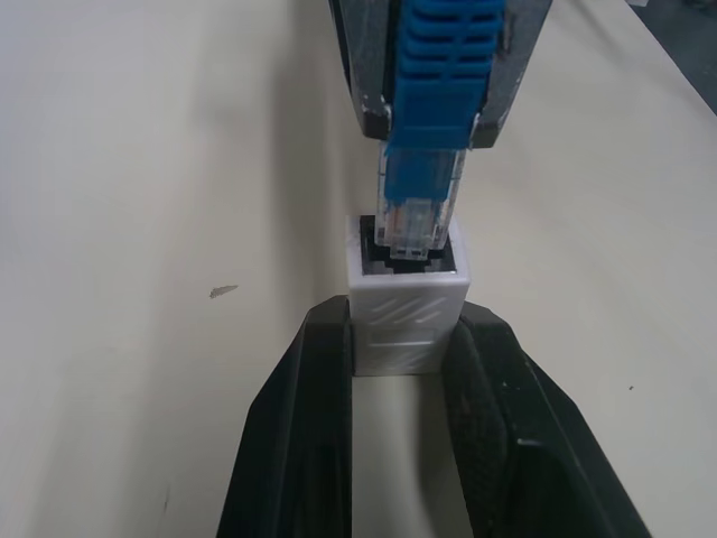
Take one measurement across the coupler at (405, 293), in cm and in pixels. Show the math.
Actual size ≈ 2.0 cm
Edge pixels: (348, 295), (466, 292)
Size in the image = √((466 − 348)² + (295 − 292)²) = 118 px
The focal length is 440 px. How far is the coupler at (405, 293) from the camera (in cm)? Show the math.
Distance from the camera = focal length × actual size ÷ size in the image = 440 × 2.0 ÷ 118 = 7.5 cm
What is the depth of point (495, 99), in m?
0.060
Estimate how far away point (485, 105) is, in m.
0.060
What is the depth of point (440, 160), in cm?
6.5
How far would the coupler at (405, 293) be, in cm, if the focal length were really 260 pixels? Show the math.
Distance from the camera = focal length × actual size ÷ size in the image = 260 × 2.0 ÷ 118 = 4.4 cm
